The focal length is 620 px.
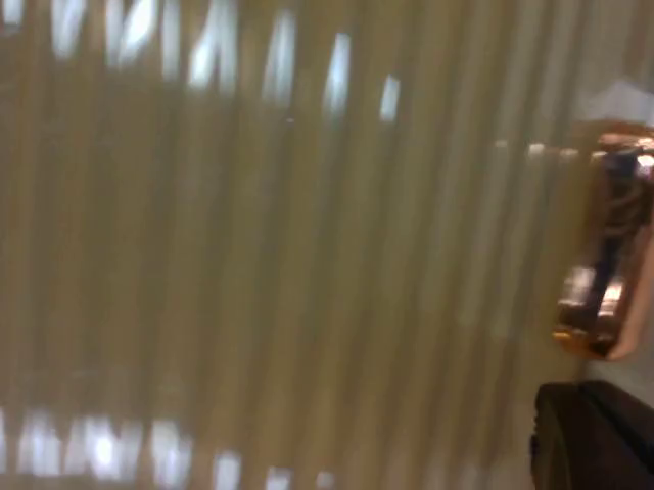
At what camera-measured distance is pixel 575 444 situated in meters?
0.09

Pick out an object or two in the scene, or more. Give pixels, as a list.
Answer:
- handle [604,296]
- ribbed lid [254,256]
